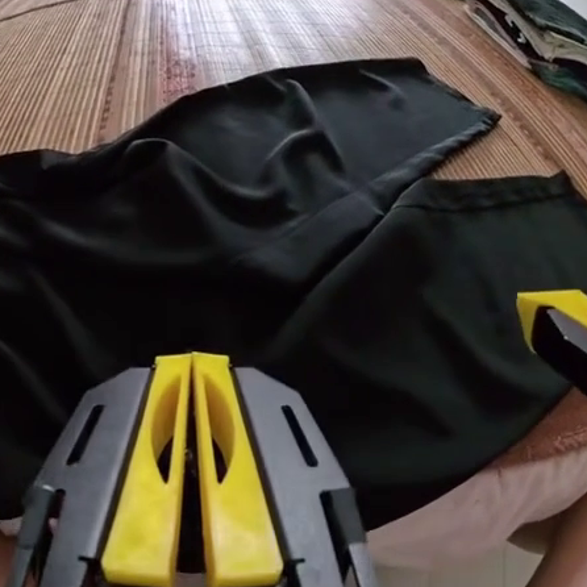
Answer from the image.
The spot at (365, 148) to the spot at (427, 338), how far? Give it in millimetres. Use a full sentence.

The spot at (365, 148) and the spot at (427, 338) sit about 233 mm from each other.

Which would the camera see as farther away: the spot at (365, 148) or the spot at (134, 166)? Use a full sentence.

Between the spot at (365, 148) and the spot at (134, 166), the greater distance from the camera belongs to the spot at (365, 148).

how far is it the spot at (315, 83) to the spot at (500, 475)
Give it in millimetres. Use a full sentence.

distance from the spot at (315, 83) to the spot at (500, 475) is roughly 479 mm

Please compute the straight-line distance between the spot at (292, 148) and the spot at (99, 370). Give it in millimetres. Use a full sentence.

The vector from the spot at (292, 148) to the spot at (99, 370) has a length of 284 mm.

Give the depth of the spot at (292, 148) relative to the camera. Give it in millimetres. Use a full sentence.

In this image, the depth of the spot at (292, 148) is roughly 373 mm.

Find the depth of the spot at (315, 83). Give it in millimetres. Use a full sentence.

As far as I can tell, the spot at (315, 83) is 466 mm from the camera.

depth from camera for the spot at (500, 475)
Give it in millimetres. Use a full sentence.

The spot at (500, 475) lies at roughly 256 mm from the camera.

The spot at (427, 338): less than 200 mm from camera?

no

